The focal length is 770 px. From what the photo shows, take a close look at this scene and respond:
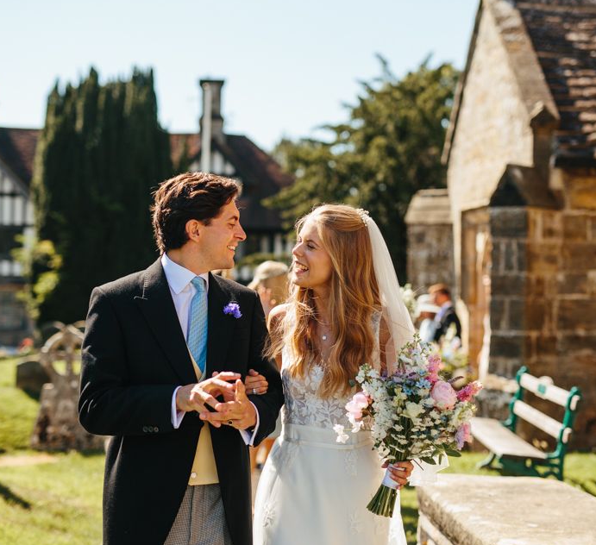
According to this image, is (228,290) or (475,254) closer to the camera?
(228,290)

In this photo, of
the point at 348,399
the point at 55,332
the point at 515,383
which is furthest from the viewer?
the point at 55,332

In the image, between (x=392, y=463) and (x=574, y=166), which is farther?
(x=574, y=166)

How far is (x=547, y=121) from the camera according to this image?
9791 millimetres

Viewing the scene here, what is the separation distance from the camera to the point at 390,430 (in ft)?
10.5

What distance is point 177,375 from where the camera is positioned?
2.93 m

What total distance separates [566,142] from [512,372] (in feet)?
9.76

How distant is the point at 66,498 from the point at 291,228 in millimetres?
20705

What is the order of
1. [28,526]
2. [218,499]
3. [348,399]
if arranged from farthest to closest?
1. [28,526]
2. [348,399]
3. [218,499]

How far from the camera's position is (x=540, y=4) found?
1176 cm

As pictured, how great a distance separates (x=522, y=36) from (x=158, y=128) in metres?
20.2

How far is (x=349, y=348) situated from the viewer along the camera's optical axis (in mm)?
3564

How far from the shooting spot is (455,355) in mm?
9515

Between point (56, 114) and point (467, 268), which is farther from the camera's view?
point (56, 114)

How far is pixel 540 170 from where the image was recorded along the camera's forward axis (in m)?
9.88

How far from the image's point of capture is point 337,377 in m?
3.52

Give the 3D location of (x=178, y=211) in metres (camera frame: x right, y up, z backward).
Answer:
(-0.47, 0.24, -3.03)

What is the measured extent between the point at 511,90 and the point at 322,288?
810 cm

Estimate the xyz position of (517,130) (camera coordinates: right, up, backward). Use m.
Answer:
(2.99, 1.94, -10.55)

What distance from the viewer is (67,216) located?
27.4 meters

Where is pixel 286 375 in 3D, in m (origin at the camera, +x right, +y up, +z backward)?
(-0.05, -0.49, -3.68)

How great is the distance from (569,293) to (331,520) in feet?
24.1

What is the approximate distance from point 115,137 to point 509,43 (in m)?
20.3
